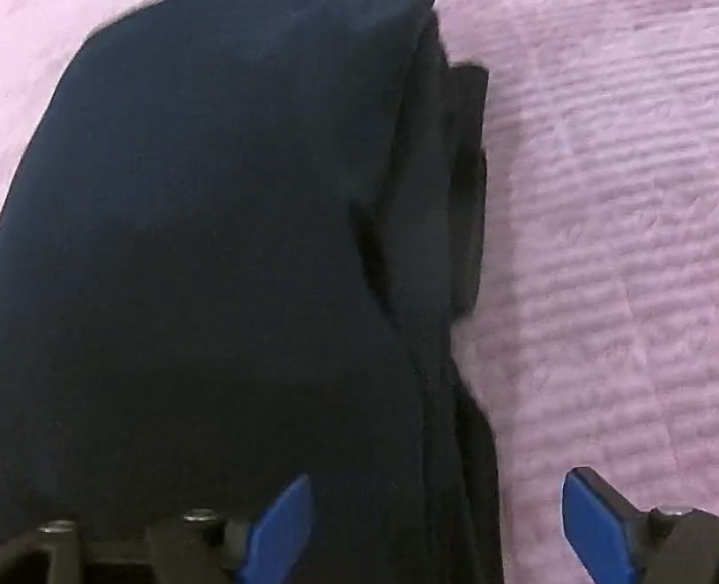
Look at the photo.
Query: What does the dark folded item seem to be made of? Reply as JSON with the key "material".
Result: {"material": "fabric"}
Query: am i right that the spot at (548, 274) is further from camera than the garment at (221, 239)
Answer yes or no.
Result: Yes
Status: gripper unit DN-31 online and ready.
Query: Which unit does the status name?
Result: Unit DN-31
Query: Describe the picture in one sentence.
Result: A dark folded piece of cloth lies on a pink textured surface, with the blue-tipped fingers of a gripper at the bottom edge.
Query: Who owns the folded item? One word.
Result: Unknown
